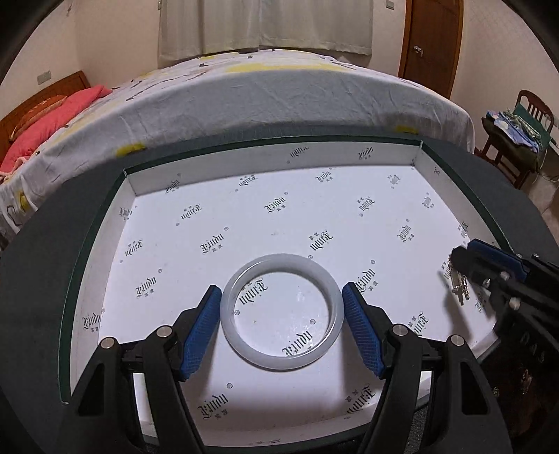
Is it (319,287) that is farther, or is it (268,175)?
(268,175)

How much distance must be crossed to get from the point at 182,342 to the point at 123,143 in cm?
43.0

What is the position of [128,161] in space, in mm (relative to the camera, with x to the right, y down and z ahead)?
(-273, -129, 290)

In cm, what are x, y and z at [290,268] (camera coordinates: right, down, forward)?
(0.5, 2.2, 13.4)

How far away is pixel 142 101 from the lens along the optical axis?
0.930 feet

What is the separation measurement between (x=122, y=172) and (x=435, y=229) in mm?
300

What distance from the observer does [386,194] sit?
7.18 inches

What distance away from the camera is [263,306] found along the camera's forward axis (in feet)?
0.396

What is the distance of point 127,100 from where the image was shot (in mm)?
338

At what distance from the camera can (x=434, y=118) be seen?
0.345 m

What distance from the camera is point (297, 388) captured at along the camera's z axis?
91mm

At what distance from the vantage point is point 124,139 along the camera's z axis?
307 mm

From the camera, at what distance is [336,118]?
342mm

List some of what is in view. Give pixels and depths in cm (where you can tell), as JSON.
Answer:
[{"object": "pink pillow", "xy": [45, 122]}, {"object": "shallow white box", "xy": [273, 162], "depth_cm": 19.6}, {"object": "clip", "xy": [458, 287], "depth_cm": 11.8}, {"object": "white translucent bangle", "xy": [281, 310]}, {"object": "wooden chair", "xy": [505, 146]}, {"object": "bed", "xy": [265, 94], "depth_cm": 31.0}]

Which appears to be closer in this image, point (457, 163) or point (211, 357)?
point (211, 357)

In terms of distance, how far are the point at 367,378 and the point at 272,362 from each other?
53mm

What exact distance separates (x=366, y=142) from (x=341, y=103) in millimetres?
198

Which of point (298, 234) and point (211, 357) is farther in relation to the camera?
point (298, 234)
